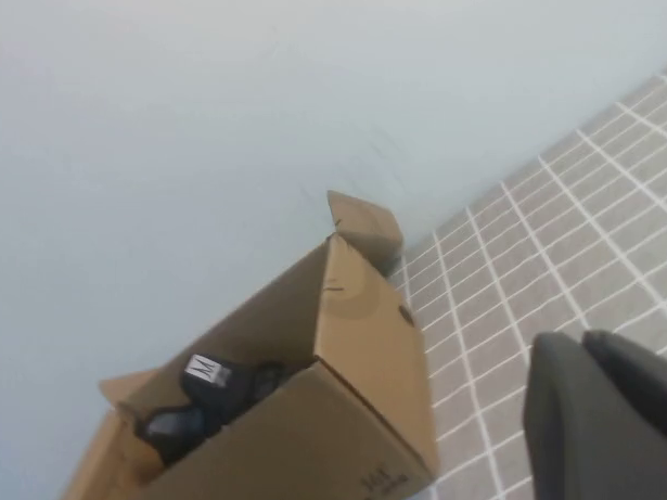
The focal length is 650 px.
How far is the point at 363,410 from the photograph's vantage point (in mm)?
422

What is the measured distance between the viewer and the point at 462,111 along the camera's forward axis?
2.388ft

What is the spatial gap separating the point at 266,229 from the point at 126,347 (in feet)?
0.86

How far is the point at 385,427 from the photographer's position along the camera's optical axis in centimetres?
42.9

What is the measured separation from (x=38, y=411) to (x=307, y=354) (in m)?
0.49

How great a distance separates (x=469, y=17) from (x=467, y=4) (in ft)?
0.04

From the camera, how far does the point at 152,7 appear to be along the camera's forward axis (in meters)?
0.69

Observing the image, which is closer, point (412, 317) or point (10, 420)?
point (412, 317)

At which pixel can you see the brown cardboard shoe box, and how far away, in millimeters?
(366,357), 462 millimeters

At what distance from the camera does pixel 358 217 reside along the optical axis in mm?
658

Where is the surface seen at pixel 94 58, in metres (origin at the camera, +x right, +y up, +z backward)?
(-0.258, 0.208, -0.711)

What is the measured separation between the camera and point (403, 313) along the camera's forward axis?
1.946 feet

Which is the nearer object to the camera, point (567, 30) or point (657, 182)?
point (657, 182)

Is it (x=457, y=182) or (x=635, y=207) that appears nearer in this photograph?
(x=635, y=207)

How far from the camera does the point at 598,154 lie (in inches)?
25.74

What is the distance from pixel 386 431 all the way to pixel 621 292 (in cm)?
19.4

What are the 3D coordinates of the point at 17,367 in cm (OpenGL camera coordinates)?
(-43.1, -16.0, -89.1)

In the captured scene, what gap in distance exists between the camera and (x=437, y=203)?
77.4cm
